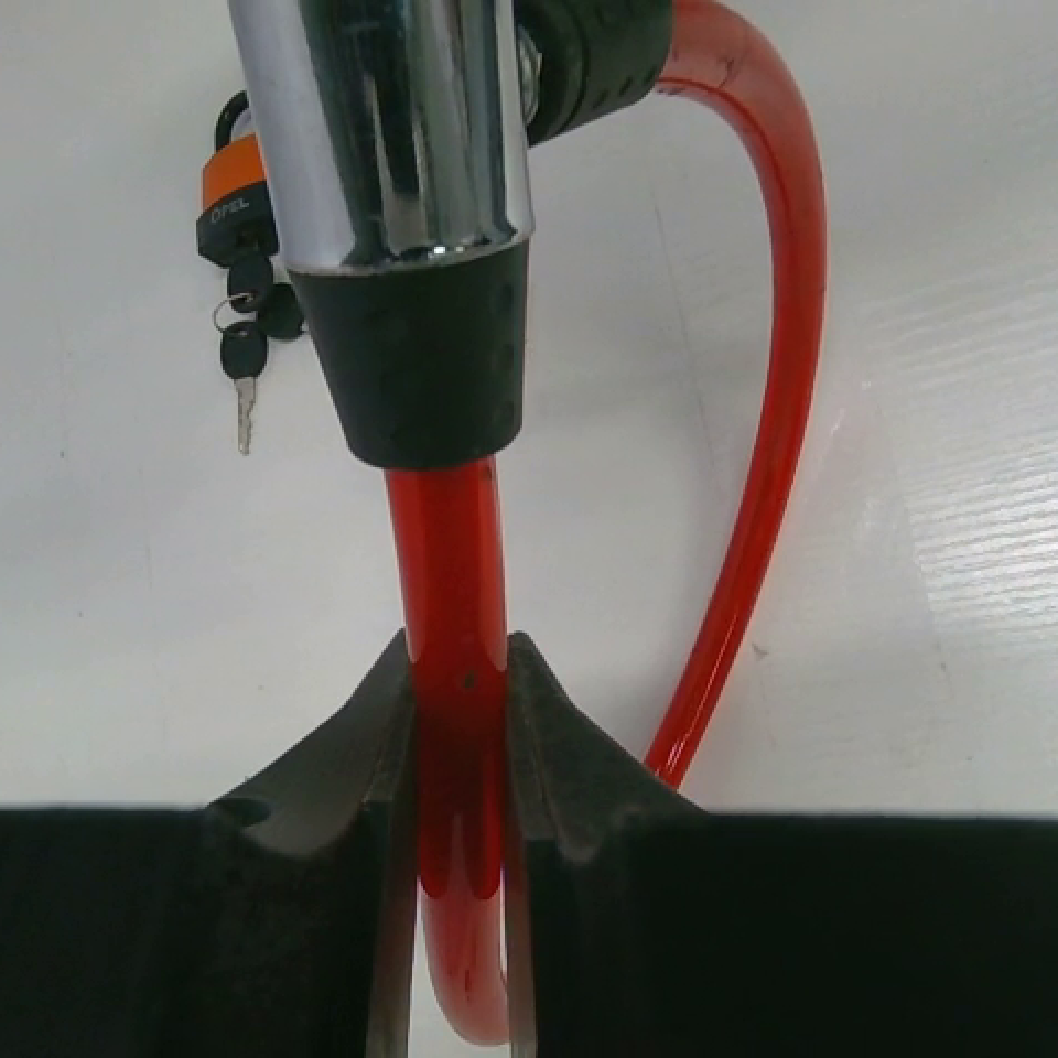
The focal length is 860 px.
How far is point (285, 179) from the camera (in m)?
0.074
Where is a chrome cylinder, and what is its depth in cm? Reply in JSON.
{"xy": [386, 100], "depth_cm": 6.9}
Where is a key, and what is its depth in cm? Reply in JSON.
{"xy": [245, 342], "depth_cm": 34.7}
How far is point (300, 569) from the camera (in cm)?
32.9
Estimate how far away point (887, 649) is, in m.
0.230
